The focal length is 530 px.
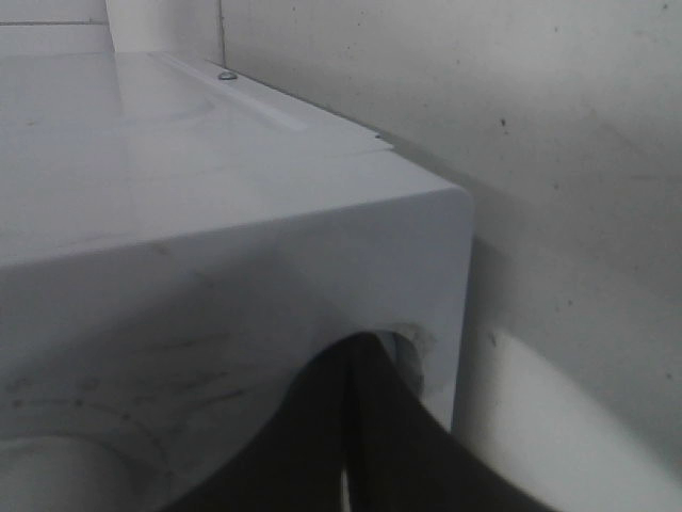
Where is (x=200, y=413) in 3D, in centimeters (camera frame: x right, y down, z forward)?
(-2.5, 3.1, 9.5)

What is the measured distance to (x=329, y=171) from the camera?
0.375ft

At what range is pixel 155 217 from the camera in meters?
0.09

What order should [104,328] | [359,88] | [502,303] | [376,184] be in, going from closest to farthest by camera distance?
1. [104,328]
2. [376,184]
3. [502,303]
4. [359,88]

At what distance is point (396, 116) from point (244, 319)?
9.4 cm

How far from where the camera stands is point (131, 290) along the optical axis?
82 millimetres

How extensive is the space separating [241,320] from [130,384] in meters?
0.02

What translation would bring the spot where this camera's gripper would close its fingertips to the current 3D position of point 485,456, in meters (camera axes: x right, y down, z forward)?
(0.041, 0.031, 0.031)

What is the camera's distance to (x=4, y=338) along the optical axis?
7.6cm

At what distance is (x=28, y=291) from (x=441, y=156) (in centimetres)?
10.6

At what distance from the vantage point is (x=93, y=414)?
0.09 metres

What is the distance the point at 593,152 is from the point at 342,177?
0.05 metres

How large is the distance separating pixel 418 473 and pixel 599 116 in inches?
2.94

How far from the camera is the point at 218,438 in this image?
0.10m

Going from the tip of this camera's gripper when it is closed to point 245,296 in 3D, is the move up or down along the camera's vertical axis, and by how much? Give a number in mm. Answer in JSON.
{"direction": "up", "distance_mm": 21}

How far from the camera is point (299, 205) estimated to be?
9.6cm

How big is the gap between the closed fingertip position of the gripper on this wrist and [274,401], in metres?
0.02

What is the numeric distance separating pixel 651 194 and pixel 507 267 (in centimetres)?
4.1

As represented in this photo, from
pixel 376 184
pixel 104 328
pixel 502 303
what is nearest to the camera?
pixel 104 328

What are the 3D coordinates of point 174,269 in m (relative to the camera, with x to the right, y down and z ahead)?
(-0.026, 0.005, 0.085)

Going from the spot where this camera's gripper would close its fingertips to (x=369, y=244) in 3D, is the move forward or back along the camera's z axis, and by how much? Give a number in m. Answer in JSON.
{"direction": "back", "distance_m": 0.019}

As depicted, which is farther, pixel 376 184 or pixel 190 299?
pixel 376 184

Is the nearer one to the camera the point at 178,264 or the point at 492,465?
the point at 178,264

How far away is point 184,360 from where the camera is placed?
90mm

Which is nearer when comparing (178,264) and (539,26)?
(178,264)

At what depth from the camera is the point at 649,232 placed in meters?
0.10

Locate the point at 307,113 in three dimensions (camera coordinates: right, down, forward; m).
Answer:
(-0.011, -0.040, 0.174)
